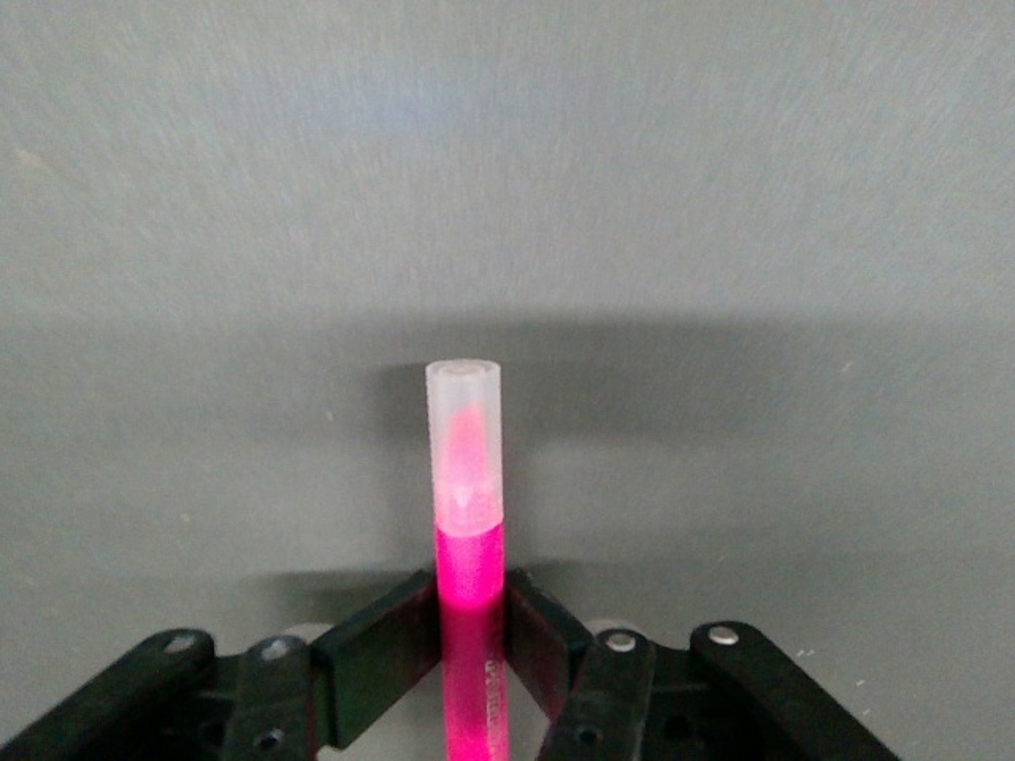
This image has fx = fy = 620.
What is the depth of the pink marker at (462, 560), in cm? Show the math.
Actual size ≈ 1.4 cm
Opposite edges: (437, 561), (503, 559)
Apparent size = √((503 − 437)² + (561 − 559)²) = 66 px
Depth = focal length × actual size ÷ apparent size = 620 × 1.4 ÷ 66 = 13.2 cm
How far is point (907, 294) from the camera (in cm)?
14.4
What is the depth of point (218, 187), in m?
0.130
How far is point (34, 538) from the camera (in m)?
0.145
